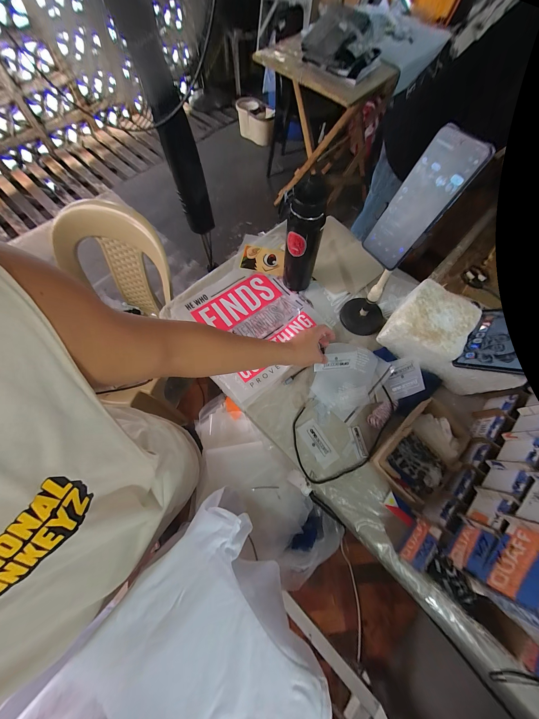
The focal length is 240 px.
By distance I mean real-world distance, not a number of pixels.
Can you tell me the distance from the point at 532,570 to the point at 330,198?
7.574ft

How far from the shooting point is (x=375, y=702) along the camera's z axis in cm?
76.2

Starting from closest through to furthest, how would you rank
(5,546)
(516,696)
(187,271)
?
(5,546) < (516,696) < (187,271)

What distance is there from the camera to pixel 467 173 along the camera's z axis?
0.982 ft

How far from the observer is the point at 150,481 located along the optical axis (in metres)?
0.349

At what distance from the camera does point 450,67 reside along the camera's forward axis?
74.0 centimetres

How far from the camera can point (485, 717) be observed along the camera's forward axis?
0.651m

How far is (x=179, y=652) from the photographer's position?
11.63 inches

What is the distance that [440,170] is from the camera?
0.316 m

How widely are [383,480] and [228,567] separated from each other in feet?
1.086

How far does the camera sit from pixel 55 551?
182 mm

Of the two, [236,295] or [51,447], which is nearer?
[51,447]

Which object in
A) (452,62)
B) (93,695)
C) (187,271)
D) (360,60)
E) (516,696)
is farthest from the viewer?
(187,271)

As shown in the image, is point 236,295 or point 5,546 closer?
point 5,546

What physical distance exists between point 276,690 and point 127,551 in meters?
0.248

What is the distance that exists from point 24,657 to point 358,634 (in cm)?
132.9

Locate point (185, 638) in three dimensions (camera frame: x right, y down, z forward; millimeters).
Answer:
(-105, 349, 300)

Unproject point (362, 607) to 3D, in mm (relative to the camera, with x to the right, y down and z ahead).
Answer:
(398, 1059, 1025)

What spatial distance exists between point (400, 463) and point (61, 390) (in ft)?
1.817

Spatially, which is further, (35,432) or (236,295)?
(236,295)

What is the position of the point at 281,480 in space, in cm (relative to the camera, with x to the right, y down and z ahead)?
(3.7, 38.4, 75.9)

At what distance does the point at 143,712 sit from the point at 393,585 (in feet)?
3.708

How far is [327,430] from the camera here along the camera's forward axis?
53.5 centimetres
